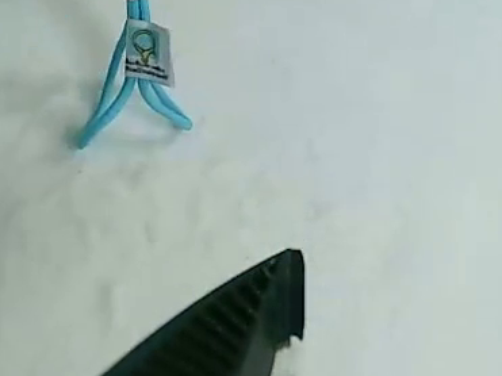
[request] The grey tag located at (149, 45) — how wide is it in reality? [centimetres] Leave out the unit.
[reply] 2.1
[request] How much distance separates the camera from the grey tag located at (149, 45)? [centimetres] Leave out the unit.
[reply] 31.4
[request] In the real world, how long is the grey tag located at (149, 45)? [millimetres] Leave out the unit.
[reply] 31
